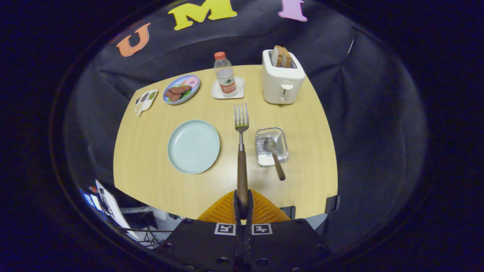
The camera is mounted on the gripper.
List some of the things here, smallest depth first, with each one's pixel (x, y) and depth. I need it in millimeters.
bread slice: [286, 60]; 301 mm
plastic bottle: [223, 68]; 314 mm
bread slice: [276, 59]; 315 mm
white toaster: [281, 85]; 331 mm
clear glass container: [264, 158]; 367 mm
spoon with brown handle: [269, 144]; 373 mm
light blue round plate: [193, 147]; 399 mm
brown meat: [181, 90]; 471 mm
white square tray: [216, 92]; 484 mm

